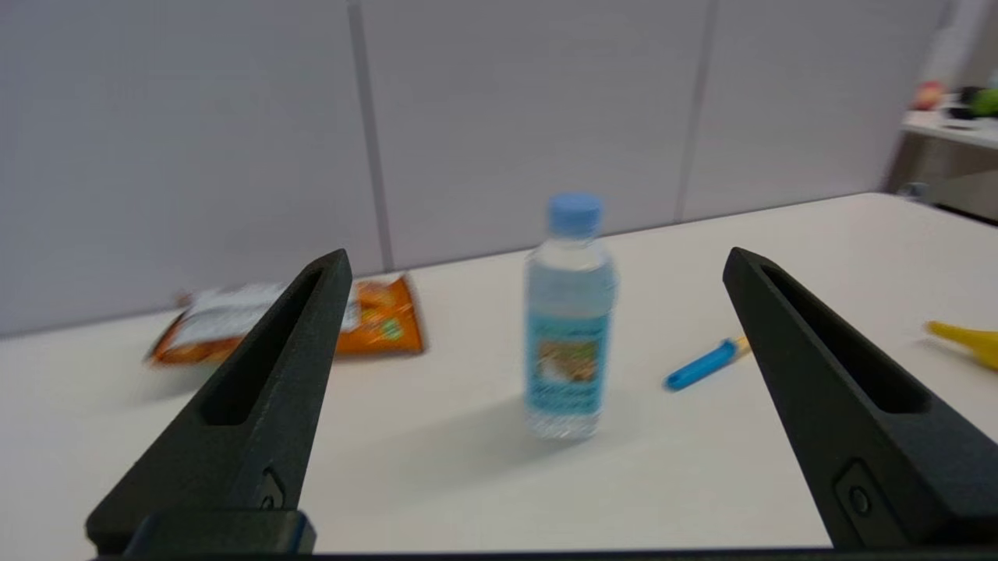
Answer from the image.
- far object the orange snack packet near (379, 329) vs the bottle near (570, 266): the orange snack packet
- required jaw opening for the bottle near (570, 266): 0.053 metres
